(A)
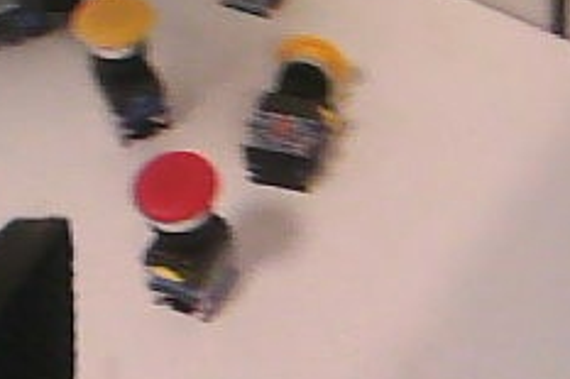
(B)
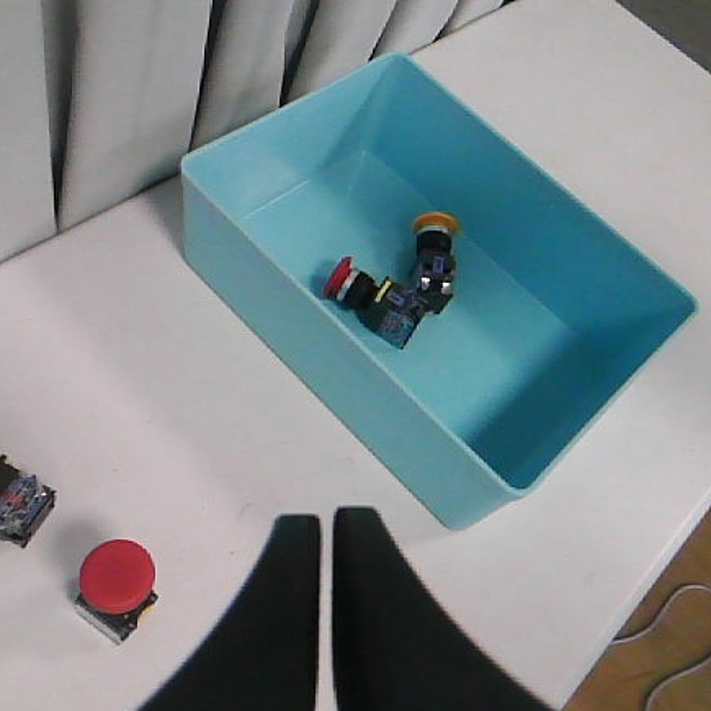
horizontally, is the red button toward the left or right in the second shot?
Left.
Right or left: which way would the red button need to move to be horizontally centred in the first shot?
Right.
